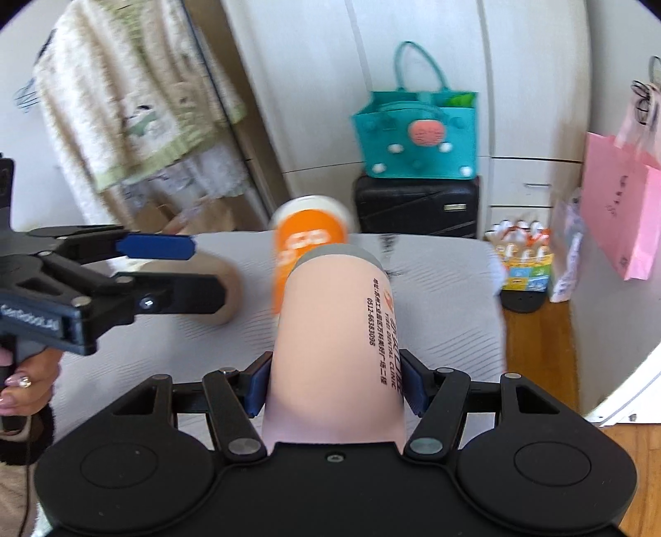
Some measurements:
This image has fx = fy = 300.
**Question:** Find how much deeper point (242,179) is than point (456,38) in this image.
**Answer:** approx. 0.533m

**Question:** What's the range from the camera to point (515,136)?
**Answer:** approx. 0.738m

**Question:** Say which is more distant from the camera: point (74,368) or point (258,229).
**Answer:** point (258,229)

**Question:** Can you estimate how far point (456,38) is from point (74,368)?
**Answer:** approx. 1.098m

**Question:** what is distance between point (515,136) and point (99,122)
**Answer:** approx. 1.146m

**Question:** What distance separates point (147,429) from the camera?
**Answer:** approx. 0.056m

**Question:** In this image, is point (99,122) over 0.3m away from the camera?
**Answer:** yes

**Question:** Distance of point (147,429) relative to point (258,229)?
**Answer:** approx. 1.366m

